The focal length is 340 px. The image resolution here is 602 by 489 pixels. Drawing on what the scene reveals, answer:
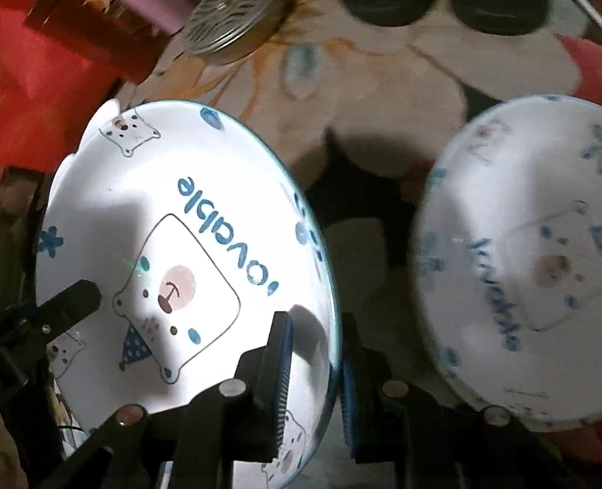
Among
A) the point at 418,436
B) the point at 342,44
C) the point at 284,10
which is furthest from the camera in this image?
the point at 284,10

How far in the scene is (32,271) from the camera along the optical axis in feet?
1.732

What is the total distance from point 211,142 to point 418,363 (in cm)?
18.3

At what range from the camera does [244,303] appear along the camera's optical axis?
0.137 meters

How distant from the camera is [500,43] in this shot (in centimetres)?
20.2

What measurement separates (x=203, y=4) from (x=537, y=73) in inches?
15.18

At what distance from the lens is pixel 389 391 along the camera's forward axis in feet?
0.244

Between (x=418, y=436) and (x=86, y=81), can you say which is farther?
(x=86, y=81)

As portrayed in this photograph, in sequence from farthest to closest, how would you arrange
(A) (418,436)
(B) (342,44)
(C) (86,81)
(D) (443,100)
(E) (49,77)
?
(C) (86,81), (E) (49,77), (B) (342,44), (D) (443,100), (A) (418,436)

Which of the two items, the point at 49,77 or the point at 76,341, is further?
the point at 49,77

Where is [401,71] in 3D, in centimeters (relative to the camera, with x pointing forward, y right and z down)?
(24.0, 8.1, -14.2)

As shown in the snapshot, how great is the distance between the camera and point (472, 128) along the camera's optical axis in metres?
0.153

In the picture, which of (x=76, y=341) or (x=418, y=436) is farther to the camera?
(x=76, y=341)

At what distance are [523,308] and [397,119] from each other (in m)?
0.162

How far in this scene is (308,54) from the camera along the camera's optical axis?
286 millimetres

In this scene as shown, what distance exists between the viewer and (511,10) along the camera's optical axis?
0.590ft

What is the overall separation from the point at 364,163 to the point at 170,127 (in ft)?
0.505

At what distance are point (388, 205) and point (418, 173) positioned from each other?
3.2 centimetres

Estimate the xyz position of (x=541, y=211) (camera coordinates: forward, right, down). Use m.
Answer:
(0.160, 0.143, -0.019)

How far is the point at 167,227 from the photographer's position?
156mm

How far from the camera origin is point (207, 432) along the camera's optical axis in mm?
61

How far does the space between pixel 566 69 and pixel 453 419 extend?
0.271 m

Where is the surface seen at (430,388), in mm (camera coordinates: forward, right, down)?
(196, 86, 96)
